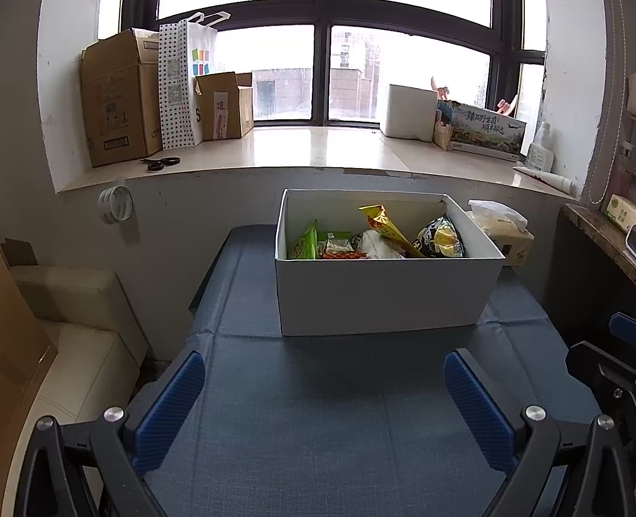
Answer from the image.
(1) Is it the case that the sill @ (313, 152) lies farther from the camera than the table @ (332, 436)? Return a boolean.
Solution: True
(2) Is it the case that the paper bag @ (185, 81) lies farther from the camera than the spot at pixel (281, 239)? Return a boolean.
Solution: True
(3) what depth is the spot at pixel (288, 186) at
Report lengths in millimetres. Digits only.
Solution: 573
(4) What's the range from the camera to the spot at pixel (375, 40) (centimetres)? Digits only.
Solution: 84.2
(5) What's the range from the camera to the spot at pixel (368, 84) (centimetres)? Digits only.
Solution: 94.6
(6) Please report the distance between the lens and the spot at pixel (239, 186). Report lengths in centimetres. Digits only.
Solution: 56.9
